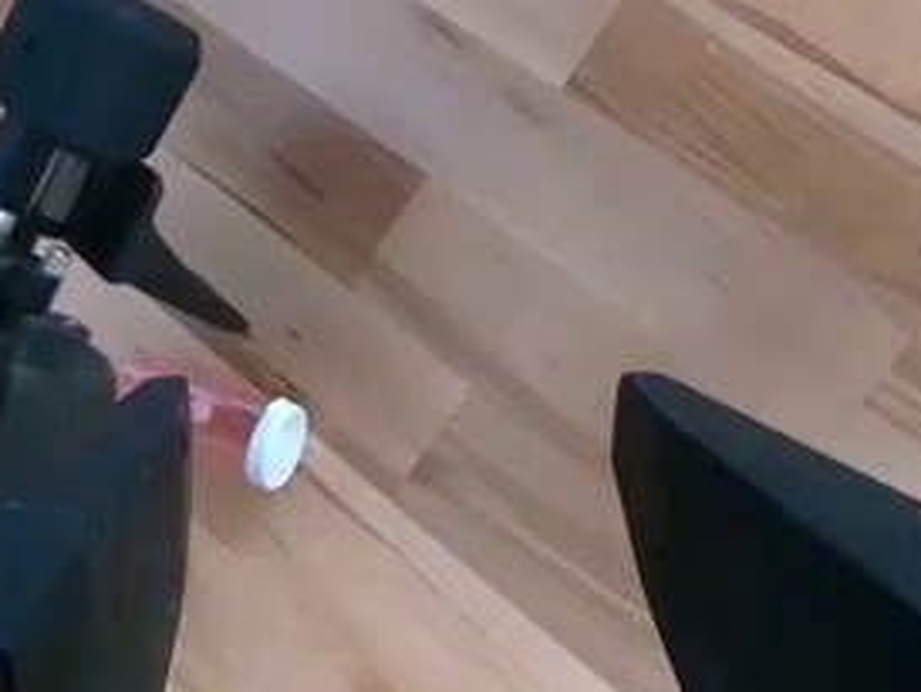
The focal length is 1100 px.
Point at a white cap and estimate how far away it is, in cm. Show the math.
Position in the image: (285, 420)
Opposite edges: (260, 487), (294, 402)
Apparent size = √((294 - 260)² + (487 - 402)²) = 92 px
Physical size ≈ 2.8 cm
Distance = focal length · physical size / apparent size = 1100 · 2.8 / 92 = 33.5 cm
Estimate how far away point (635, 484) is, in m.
0.100
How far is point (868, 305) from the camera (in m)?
0.296
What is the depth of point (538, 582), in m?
0.318
